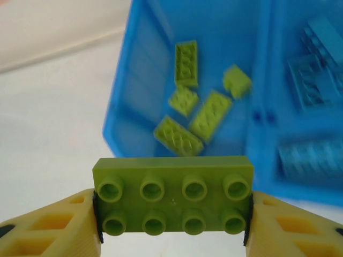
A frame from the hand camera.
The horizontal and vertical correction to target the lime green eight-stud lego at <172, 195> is 0.0 cm to the left and 1.2 cm up.
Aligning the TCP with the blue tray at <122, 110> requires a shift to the left.
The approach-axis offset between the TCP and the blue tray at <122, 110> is 14.2 cm.
